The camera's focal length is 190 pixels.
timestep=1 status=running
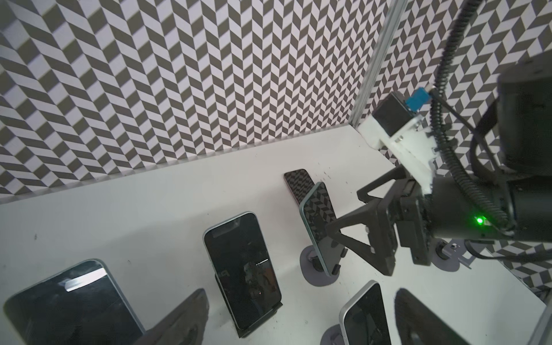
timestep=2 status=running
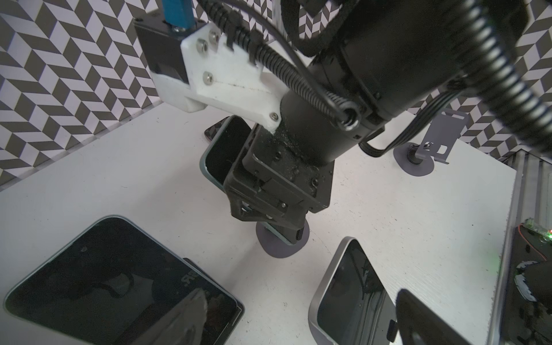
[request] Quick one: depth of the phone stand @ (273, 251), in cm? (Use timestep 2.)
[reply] Depth: 29.8 cm.
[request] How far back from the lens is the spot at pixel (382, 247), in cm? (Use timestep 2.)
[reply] Maybe 31.5 cm.
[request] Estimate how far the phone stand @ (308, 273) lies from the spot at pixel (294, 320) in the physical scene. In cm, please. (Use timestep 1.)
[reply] 8.2 cm or so.
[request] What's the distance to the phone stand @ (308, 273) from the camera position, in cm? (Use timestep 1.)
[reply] It's 39.1 cm away.
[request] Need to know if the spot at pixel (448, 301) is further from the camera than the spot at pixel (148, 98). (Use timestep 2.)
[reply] No.
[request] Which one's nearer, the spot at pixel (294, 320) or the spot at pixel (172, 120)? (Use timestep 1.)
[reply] The spot at pixel (294, 320) is in front.
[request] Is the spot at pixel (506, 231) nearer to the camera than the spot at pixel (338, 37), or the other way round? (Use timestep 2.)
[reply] That would be the spot at pixel (338, 37).
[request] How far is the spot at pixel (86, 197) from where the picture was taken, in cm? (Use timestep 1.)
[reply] Its depth is about 41.2 cm.
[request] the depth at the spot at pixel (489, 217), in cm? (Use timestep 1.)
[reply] About 15.1 cm from the camera.
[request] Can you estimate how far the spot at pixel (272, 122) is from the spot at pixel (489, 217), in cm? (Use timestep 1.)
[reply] Roughly 56.6 cm.
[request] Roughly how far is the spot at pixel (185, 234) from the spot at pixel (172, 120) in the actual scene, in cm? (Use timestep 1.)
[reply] That's roughly 26.3 cm.
